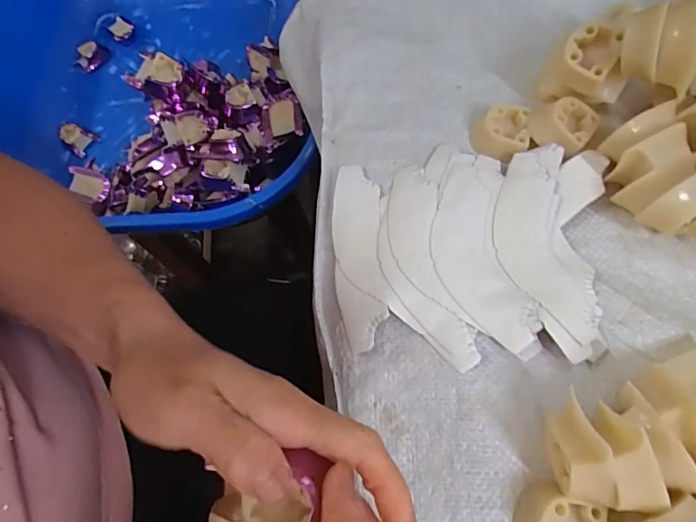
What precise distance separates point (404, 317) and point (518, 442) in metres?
0.09

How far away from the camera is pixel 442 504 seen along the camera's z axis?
0.754 feet

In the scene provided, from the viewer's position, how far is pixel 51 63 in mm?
714

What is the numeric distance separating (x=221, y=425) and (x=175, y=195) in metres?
0.37

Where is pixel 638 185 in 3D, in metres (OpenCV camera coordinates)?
(0.163, -0.043, 0.262)

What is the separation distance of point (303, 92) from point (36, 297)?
236 millimetres

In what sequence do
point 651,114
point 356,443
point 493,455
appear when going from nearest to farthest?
point 356,443 → point 493,455 → point 651,114

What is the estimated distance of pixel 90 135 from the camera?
0.67 meters

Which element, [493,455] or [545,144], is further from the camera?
[545,144]

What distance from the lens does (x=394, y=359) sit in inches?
10.22

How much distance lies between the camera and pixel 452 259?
0.890 ft

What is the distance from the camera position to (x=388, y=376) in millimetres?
256

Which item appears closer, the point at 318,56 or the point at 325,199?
the point at 325,199

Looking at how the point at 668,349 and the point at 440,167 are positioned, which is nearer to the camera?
the point at 668,349

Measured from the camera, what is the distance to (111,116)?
687 mm

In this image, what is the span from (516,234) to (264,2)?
655 mm

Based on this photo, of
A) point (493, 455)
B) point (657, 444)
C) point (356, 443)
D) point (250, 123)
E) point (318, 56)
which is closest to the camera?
point (356, 443)

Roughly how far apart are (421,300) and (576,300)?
85 mm

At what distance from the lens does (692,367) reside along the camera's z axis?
9.16 inches

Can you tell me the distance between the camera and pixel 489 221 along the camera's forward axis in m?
0.28

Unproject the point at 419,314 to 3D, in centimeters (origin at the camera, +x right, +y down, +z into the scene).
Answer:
(4.0, 3.0, 26.1)

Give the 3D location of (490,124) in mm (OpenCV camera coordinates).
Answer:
(91, -88, 301)

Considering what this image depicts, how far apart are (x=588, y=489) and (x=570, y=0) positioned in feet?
1.11
